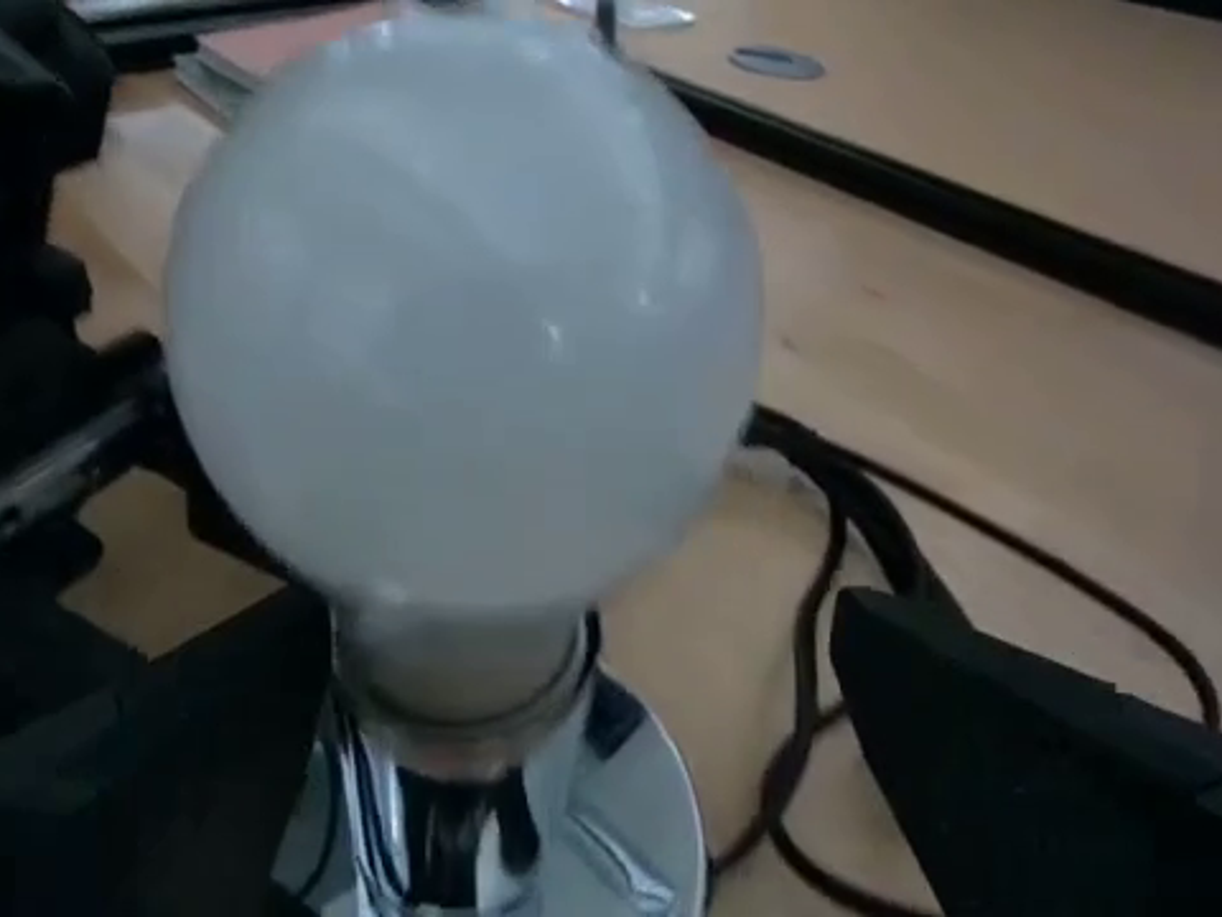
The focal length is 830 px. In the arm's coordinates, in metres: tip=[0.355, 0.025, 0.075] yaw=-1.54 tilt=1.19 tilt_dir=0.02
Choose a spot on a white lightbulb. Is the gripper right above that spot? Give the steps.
White lightbulb: pixel (464, 332)
Where the gripper would land: (590, 604)
Gap right in the image ≈ -0.015 m
Gap up in the image ≈ -0.009 m, ignoring height (the point only appears above the landing spot because of the viewpoint)
Image right, in the arm's axes = (cos(yaw), sin(yaw)) = (cos(-1.54), sin(-1.54)) = (0.031, -1.000)
Image up, in the arm's axes = (-sin(yaw), cos(yaw)) = (1.000, 0.031)
Move = gap right * image right + gap up * image up = -0.015 * (0.031, -1.000) + (-0.009) * (1.000, 0.031) = (-0.009, 0.015) m
New position = tip + move = (0.355, 0.025) + (-0.009, 0.015) = (0.346, 0.040) m
Distance to move = sqrt((-0.009)^2 + 0.015^2) = 0.017 m
Lined up (within 0.02 m)? 0.017 < 0.02, so yes
